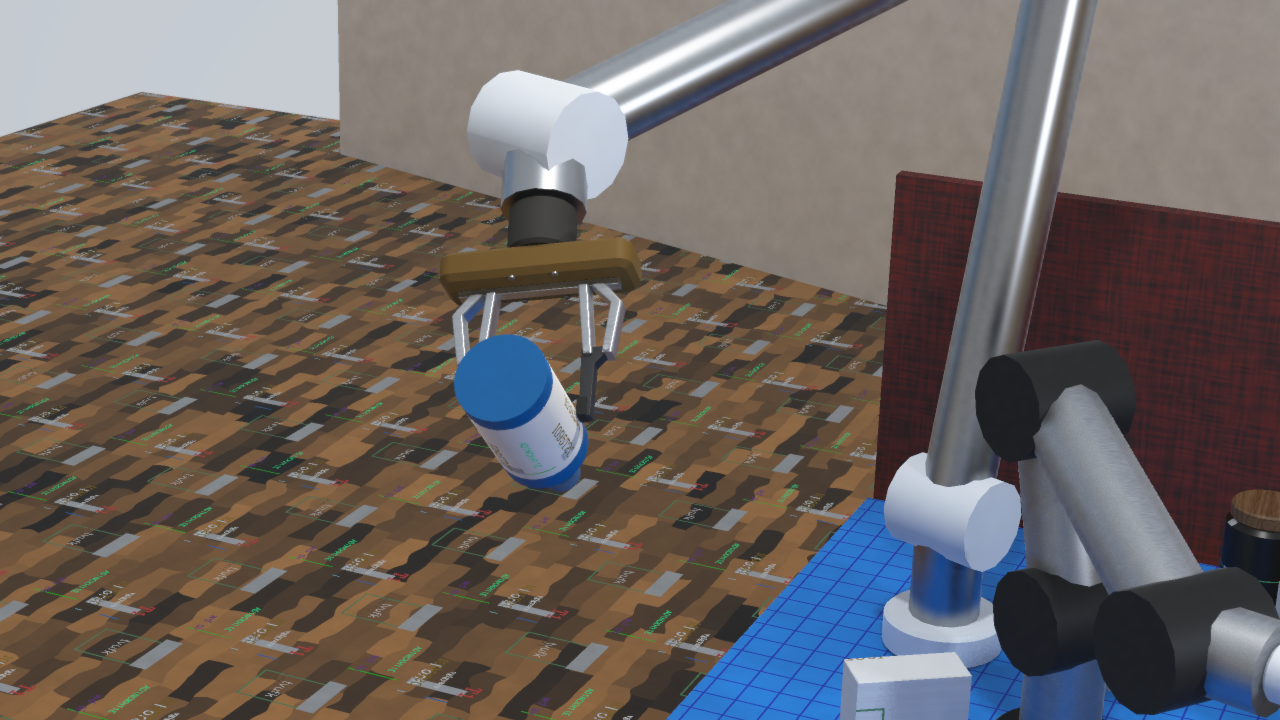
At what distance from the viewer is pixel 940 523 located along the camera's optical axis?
202.3 centimetres

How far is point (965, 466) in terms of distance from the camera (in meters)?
2.022

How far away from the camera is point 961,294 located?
2023 millimetres

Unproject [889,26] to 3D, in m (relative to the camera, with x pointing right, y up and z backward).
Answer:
(0.623, 0.833, -5.479)

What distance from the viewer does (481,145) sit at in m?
1.744

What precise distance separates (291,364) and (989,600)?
3172 mm

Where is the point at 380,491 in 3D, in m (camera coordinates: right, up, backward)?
(-0.527, -0.267, -4.458)

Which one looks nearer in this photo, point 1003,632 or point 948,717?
point 948,717

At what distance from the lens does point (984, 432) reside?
6.024 feet

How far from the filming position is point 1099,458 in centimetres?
169.8

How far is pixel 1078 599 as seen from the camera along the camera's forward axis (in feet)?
5.891

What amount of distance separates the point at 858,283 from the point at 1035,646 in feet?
12.982

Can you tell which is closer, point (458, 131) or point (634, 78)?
point (634, 78)

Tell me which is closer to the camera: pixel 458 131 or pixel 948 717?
pixel 948 717

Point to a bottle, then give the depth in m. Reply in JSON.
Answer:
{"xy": [522, 412], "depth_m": 1.540}

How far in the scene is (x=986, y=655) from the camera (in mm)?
2067

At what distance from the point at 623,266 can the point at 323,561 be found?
102.00 inches

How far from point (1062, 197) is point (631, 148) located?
12.772 feet
